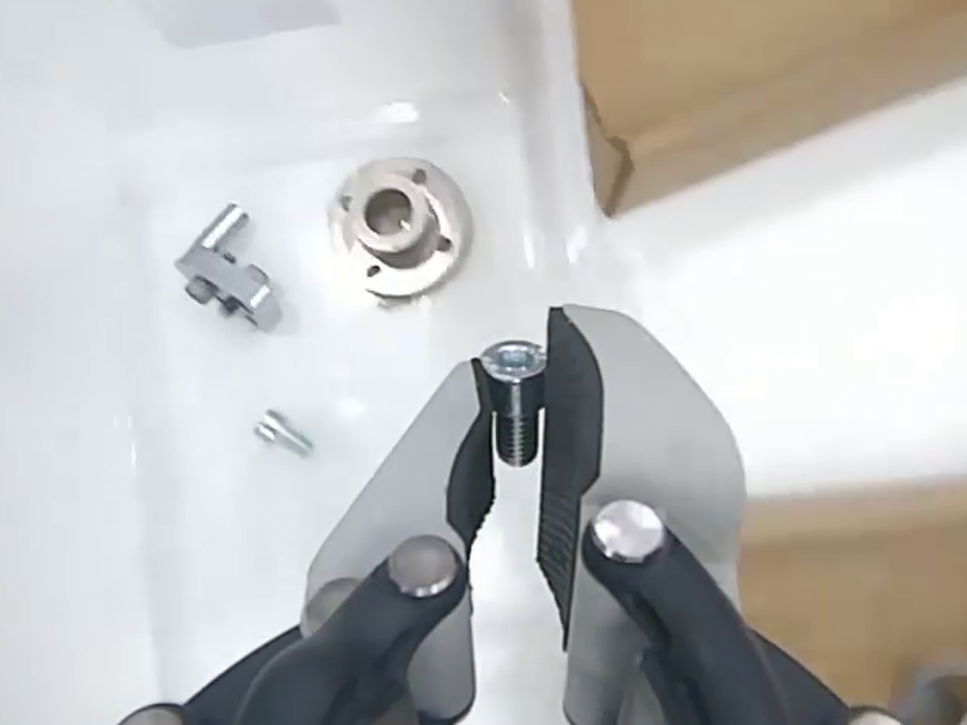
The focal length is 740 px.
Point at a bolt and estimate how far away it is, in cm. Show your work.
Pixel: (516, 401)
Edges: (504, 341), (533, 459)
Apparent size = √((533 - 504)² + (459 - 341)²) = 122 px
Actual size ≈ 2.0 cm
Depth = focal length · actual size / apparent size = 740 · 2.0 / 122 = 12.1 cm
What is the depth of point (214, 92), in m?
0.288
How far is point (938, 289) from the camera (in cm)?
29.5
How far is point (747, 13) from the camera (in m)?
0.311
